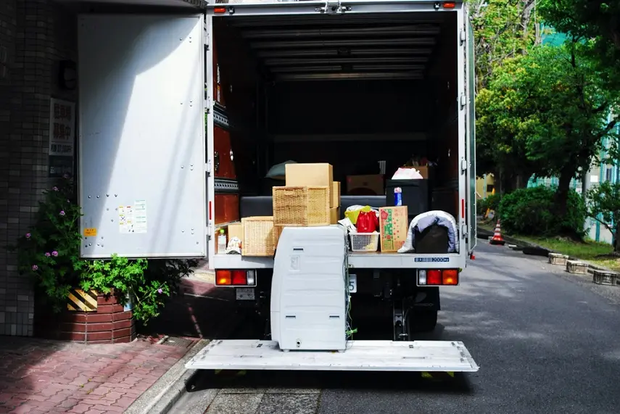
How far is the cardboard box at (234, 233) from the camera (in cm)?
686.3
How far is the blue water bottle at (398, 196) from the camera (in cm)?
759.2
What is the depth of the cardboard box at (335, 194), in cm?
730.1
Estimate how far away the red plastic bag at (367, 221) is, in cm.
700.4
